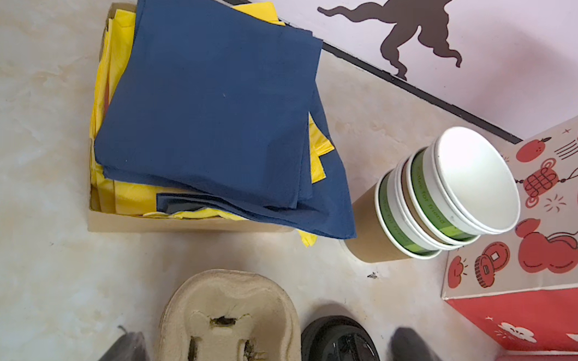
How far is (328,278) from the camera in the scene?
41.6 cm

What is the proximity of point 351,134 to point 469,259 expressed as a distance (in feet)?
0.657

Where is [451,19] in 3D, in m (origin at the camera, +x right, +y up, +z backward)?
(0.238, 0.224, -0.543)

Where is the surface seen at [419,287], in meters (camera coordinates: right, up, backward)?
(0.155, -0.119, -0.469)

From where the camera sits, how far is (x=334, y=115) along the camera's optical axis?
1.656ft

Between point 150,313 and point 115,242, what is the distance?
0.066 metres

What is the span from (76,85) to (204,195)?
186mm

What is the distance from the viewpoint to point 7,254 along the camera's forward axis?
289 mm

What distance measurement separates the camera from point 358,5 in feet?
1.739

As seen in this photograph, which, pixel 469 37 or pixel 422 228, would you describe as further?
pixel 469 37

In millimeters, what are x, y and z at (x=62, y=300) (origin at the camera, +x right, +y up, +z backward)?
(-186, -91, -297)

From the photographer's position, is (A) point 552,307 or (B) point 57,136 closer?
(B) point 57,136

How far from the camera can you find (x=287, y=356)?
29.0 cm

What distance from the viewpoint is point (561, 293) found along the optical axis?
366 mm

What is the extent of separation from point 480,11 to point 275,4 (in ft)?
0.967

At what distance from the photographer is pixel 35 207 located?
30.8cm

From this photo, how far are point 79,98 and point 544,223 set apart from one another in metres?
0.493

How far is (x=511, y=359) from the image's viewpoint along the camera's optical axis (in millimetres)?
468

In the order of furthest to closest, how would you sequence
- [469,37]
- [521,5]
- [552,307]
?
1. [469,37]
2. [521,5]
3. [552,307]

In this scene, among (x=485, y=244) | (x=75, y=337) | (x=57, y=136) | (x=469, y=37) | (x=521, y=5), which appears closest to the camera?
(x=75, y=337)

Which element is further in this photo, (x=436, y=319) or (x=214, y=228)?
(x=436, y=319)

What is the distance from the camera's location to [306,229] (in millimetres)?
336

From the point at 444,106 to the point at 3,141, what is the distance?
2.114 ft
